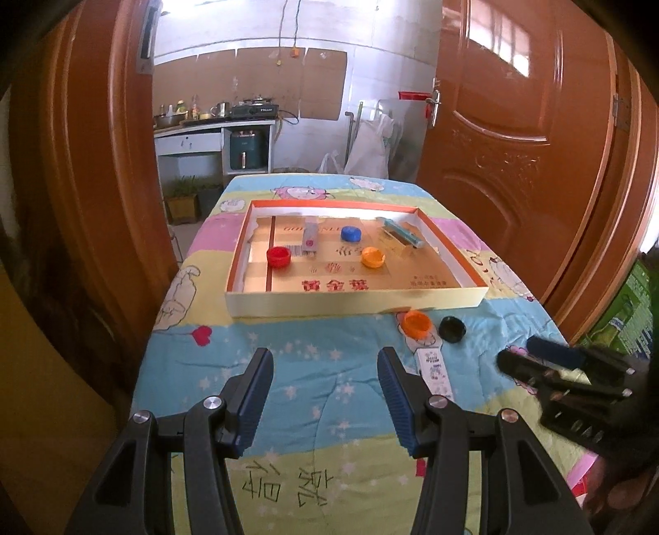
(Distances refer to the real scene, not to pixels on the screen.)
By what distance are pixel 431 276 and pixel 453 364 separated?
0.452ft

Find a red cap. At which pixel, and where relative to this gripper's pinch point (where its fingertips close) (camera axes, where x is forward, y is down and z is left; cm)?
(279, 256), offset (17.8, -7.3, 5.9)

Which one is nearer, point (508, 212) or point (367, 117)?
point (508, 212)

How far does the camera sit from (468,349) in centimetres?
23.3

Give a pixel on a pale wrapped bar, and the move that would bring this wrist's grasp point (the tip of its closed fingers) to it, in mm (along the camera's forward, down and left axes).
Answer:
(310, 239), offset (191, -97, 22)

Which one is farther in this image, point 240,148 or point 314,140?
point 314,140

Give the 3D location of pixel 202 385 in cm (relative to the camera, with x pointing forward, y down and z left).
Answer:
(17.7, 7.9, 10.2)

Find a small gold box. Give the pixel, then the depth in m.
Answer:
(393, 245), 0.355 m

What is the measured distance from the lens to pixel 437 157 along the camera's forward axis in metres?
0.915

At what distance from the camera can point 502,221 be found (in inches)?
24.81

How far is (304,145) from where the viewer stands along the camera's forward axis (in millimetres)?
1846

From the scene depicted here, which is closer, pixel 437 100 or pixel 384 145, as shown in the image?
pixel 437 100

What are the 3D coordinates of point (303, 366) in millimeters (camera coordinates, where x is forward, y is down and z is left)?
(207, 66, 20)

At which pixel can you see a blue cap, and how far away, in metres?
[351,233], 0.361 metres

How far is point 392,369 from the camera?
0.099 metres

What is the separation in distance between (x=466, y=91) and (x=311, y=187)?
765 mm

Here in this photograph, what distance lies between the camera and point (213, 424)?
0.218 feet

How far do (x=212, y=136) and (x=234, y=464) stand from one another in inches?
68.16

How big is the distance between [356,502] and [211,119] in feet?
5.968

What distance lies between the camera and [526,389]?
7.56 inches

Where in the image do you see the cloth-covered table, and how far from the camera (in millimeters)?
(288, 362), 207 millimeters

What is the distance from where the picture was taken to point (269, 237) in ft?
1.162
